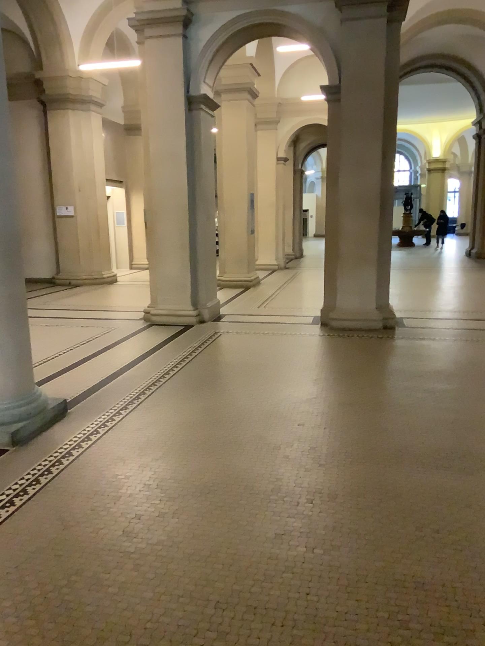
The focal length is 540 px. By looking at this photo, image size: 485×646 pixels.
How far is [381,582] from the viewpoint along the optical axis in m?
2.26

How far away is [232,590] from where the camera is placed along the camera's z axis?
2.22 meters

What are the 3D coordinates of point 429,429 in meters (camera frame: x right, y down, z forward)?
(1.35, 0.81, 3.84)

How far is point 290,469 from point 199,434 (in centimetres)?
81

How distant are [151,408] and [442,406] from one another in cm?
231

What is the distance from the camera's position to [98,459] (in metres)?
3.44

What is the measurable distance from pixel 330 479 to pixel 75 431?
187 centimetres

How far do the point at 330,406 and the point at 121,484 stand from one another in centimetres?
187

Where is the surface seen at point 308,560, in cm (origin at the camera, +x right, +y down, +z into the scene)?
(30, 110, 241)

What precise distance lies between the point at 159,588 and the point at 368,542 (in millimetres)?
993

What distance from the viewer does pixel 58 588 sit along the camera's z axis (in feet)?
7.38

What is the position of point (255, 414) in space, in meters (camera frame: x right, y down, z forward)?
(0.11, 0.76, 4.17)

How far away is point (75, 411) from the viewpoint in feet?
13.9

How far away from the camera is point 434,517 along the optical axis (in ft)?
8.96

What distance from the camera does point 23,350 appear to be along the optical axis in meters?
3.92

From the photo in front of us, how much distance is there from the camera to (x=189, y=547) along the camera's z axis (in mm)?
2508

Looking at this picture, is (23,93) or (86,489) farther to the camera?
(23,93)

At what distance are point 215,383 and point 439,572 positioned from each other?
2807mm

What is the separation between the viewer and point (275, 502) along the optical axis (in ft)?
9.51
